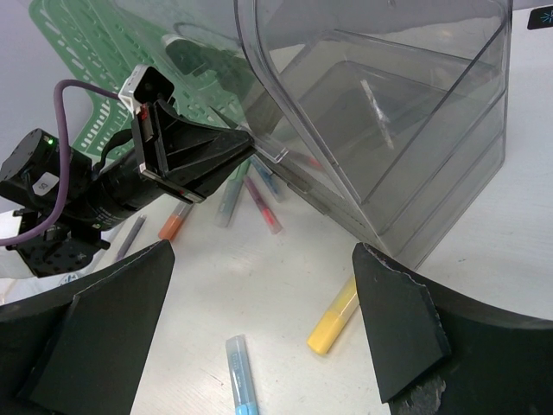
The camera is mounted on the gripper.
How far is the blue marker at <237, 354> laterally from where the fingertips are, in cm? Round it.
Best guess: 4 centimeters left.
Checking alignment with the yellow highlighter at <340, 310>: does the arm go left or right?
Looks like right.
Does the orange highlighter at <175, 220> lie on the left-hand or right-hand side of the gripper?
Left for the orange highlighter at <175, 220>.
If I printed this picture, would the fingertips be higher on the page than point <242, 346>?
Yes.
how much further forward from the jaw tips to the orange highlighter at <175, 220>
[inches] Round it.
10 inches.
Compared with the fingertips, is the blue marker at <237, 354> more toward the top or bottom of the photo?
The blue marker at <237, 354> is nearer the bottom of the photo than the fingertips.
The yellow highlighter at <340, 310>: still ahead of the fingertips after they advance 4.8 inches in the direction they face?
No
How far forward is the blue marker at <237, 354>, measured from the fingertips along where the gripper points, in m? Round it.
Close to 0.04 meters.
